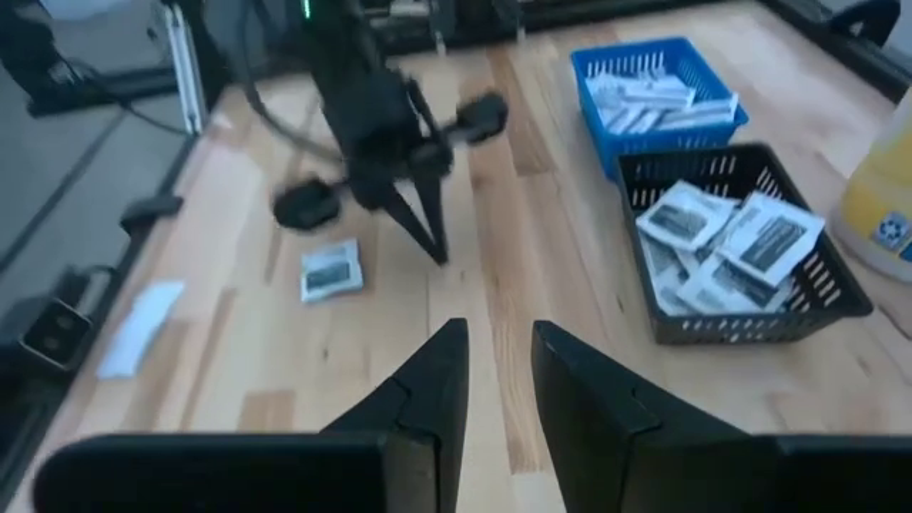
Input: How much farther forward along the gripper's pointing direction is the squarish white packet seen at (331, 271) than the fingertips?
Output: Roughly 10.1 inches.
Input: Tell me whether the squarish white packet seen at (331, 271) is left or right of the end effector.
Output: It's left for the squarish white packet seen at (331, 271).
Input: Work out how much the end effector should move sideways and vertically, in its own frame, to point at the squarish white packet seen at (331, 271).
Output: The alignment correction needed for the squarish white packet seen at (331, 271) in the gripper frame is 4.6 inches left and 3.4 inches down.
